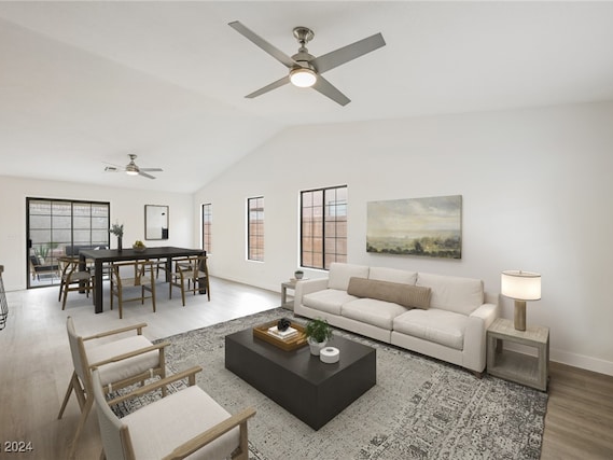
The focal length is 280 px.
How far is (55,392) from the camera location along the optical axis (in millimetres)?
2519

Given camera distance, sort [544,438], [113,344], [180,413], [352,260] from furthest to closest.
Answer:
[352,260]
[113,344]
[544,438]
[180,413]

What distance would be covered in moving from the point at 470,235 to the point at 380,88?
82.6 inches

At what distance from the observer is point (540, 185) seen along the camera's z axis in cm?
302

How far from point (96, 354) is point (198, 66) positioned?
113 inches

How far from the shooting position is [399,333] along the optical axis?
10.4 feet

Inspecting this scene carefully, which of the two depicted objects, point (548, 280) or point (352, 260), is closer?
point (548, 280)

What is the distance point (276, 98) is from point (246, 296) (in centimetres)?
369

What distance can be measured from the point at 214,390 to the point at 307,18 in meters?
3.12

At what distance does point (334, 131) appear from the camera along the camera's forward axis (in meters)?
4.95

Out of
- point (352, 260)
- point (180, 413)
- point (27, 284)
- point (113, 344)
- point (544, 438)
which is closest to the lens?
point (180, 413)

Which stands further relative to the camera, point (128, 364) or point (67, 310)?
point (67, 310)

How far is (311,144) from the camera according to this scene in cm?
532

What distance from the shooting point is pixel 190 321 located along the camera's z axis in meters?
4.24

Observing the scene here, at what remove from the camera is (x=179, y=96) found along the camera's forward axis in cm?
413

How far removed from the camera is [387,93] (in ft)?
10.6

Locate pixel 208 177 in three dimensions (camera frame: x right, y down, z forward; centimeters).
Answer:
(-261, -142, 774)

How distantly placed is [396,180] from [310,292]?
2144mm

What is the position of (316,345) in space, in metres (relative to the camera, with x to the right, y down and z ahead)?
(0.09, 0.98, 2.41)

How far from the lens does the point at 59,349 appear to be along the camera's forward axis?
337 cm

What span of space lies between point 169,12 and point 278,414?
3220mm

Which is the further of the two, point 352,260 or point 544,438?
point 352,260

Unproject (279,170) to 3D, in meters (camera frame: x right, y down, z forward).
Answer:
(-0.55, -1.24, 5.95)
